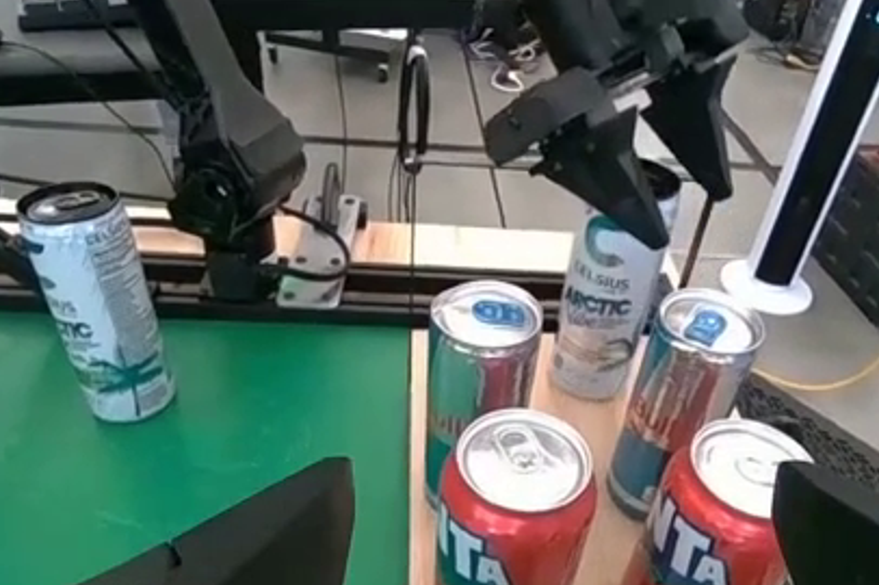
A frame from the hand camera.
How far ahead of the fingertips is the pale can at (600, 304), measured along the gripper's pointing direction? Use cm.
approx. 31.8cm
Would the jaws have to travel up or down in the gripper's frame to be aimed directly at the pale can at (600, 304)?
down
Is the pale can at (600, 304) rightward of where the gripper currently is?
yep
